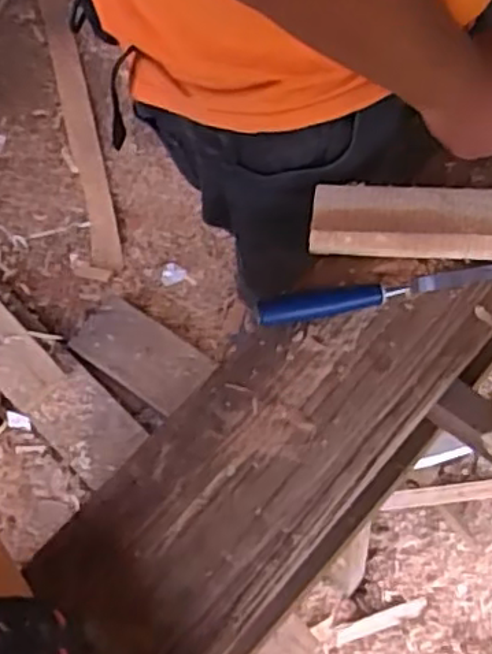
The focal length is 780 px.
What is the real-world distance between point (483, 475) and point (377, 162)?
0.694 metres

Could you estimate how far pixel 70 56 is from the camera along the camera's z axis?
5.334ft

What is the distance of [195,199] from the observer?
1.474 meters

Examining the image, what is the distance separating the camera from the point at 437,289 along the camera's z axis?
25.90 inches

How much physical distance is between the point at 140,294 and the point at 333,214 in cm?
79.8

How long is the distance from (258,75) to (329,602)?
0.867 meters

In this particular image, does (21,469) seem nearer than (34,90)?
Yes

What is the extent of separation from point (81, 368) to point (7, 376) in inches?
4.54

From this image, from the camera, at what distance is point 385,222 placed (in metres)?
0.649

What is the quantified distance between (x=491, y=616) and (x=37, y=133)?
1215 mm

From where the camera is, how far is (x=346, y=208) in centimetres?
65.9

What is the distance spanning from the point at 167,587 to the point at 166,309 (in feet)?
2.748

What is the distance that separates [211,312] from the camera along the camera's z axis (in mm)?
1408

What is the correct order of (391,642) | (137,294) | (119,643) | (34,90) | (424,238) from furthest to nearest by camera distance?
(34,90)
(137,294)
(391,642)
(424,238)
(119,643)

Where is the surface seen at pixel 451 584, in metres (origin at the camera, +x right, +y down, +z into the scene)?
(0.321, 0.404, 1.206)

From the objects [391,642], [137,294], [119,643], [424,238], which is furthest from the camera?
[137,294]

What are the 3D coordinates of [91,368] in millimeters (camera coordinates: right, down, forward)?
(-255, 69, 1317)

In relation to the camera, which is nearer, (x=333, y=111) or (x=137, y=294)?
(x=333, y=111)

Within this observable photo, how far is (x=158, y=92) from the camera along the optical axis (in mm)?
645

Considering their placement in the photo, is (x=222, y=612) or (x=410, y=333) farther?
(x=410, y=333)

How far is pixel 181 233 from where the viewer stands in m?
1.456

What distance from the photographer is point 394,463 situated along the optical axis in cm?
71.8

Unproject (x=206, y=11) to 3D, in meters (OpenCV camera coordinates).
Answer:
(-0.028, -0.223, 0.558)
